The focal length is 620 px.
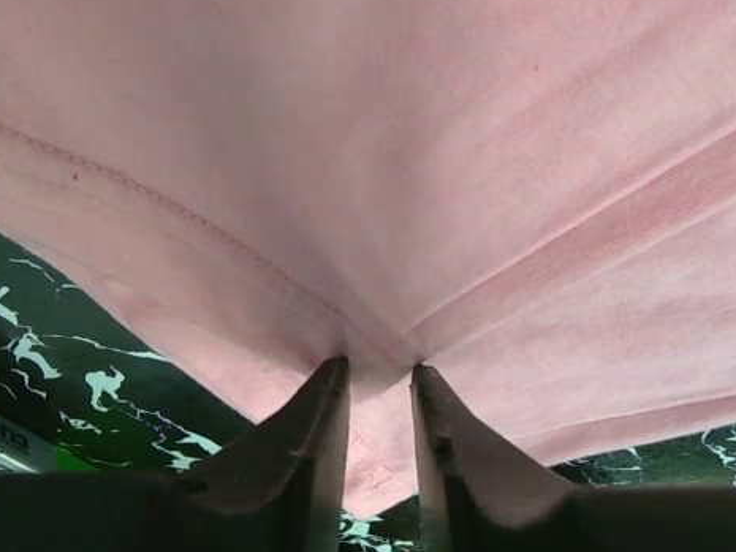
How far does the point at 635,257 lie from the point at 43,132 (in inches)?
4.38

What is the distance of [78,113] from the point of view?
10.4 cm

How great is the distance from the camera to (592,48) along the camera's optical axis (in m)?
0.09

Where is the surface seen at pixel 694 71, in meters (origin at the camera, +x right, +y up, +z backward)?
(0.051, 0.032, -0.094)

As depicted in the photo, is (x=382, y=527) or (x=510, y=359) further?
(x=382, y=527)

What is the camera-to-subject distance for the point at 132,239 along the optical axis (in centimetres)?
12.1

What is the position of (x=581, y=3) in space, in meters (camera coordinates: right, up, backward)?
(0.030, 0.038, -0.087)

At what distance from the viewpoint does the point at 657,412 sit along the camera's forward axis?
6.31 inches

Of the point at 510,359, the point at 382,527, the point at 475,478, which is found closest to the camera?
the point at 475,478

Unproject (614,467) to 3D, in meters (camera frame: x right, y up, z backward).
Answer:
(0.079, -0.061, -0.191)

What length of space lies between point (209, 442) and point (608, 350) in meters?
0.12

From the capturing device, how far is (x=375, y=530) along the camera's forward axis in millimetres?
232

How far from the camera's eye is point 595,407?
16.1 centimetres

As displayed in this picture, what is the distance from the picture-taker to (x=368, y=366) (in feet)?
0.49

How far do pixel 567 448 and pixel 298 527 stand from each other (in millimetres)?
129

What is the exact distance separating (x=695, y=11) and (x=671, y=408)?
0.352 feet

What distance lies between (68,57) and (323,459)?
0.238ft

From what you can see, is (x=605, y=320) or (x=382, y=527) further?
(x=382, y=527)

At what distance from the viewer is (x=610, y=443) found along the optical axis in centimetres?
17.1

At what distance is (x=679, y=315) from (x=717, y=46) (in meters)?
0.06

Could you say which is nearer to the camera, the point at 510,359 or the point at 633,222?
the point at 633,222

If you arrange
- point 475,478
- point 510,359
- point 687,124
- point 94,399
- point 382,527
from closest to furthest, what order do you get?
point 475,478, point 687,124, point 510,359, point 94,399, point 382,527

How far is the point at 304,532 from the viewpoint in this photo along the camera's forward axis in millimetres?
71
